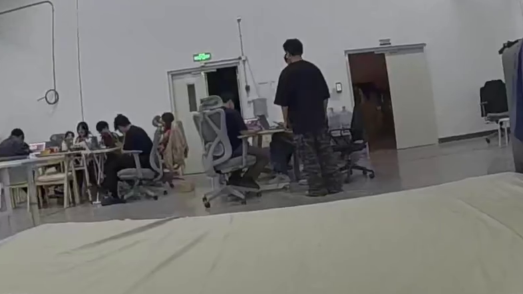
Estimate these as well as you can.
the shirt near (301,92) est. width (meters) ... 0.54
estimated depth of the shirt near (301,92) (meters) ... 3.84
